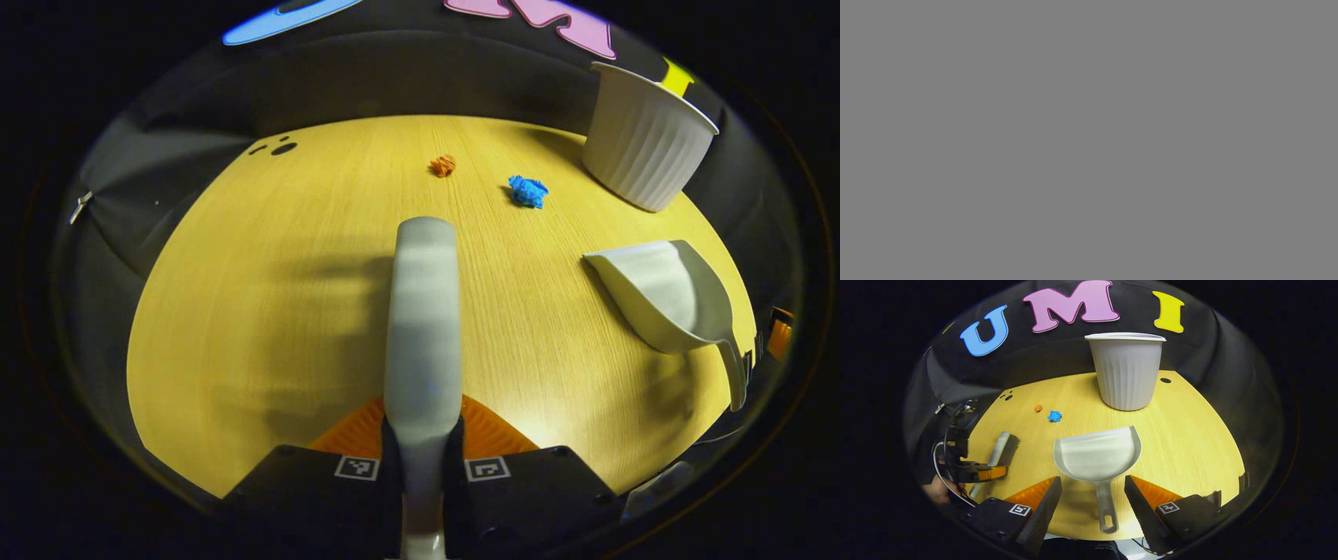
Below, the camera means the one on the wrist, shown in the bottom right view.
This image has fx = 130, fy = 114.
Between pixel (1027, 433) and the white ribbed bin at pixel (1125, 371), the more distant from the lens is pixel (1027, 433).
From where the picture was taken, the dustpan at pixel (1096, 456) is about 28 cm away.
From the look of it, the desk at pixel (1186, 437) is 26 cm from the camera.
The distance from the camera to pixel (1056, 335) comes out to 40 cm.
